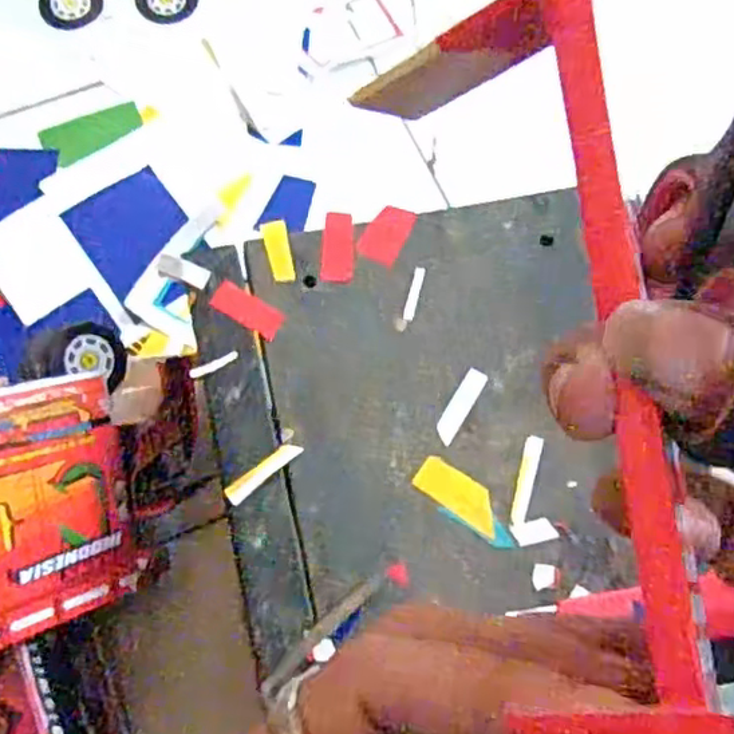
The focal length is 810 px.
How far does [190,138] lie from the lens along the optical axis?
69.4cm

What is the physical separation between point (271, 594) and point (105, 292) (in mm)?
344

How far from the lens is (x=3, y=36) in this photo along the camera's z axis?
2.265 feet

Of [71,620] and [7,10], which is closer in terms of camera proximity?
[71,620]

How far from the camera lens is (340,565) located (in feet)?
1.34

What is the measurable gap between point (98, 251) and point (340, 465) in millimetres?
341

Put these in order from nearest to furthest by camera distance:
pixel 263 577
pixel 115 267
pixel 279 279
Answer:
pixel 263 577, pixel 279 279, pixel 115 267

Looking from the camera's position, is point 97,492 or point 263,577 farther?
point 97,492

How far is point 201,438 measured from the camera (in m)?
0.53

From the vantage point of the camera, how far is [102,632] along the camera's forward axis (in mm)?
473

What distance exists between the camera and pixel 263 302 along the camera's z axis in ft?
1.46

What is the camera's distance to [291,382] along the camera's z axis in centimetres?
43.6

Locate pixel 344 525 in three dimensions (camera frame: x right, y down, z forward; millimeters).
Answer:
(-12, 81, 417)

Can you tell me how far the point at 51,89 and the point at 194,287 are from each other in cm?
36.7

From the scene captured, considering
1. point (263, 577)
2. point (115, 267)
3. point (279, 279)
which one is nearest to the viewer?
point (263, 577)

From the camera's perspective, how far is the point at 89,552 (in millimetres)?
466

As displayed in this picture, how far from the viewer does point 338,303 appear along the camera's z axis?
452 millimetres

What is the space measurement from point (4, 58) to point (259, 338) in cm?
43.8

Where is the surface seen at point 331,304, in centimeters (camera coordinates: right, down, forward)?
(-2.0, -3.5, 45.1)

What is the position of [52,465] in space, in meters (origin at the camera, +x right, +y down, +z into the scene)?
(-0.178, 0.056, 0.449)

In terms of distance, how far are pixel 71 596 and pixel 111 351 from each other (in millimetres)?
155

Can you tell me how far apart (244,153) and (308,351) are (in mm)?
318
